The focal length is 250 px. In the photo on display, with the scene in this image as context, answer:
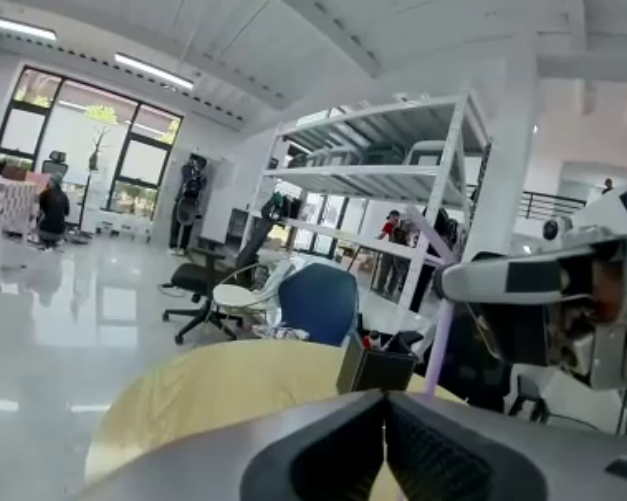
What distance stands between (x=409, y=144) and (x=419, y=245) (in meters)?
1.150

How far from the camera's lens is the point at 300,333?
51.61 inches

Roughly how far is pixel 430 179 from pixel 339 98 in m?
2.280

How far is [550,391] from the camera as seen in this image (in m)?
0.664

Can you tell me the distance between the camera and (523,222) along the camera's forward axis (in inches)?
216.45

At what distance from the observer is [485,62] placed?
1476 millimetres

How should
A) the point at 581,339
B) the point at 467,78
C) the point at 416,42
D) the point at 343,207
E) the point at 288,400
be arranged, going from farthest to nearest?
the point at 343,207 > the point at 416,42 > the point at 467,78 > the point at 288,400 > the point at 581,339

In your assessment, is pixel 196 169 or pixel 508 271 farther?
pixel 196 169

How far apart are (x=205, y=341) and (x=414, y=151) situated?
200.3 centimetres

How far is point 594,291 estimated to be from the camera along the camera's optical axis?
0.329 feet

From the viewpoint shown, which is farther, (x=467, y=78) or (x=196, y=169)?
(x=196, y=169)

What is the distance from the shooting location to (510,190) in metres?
1.172

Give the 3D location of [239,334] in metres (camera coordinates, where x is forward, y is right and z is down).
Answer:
(2.092, -0.647, 0.697)

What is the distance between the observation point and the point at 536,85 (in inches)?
44.49

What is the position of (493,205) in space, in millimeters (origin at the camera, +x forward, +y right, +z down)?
(1238, 1060, -294)

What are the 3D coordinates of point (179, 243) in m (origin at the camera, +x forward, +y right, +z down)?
(4.592, -2.461, -0.141)

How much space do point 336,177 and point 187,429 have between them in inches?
74.34

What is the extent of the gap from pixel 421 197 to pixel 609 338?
183.0 cm

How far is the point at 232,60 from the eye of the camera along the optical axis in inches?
125.18

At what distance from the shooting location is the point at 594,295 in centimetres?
10.0

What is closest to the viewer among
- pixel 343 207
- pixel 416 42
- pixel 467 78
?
pixel 467 78

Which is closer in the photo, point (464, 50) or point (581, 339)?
point (581, 339)

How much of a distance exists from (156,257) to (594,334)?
4745mm
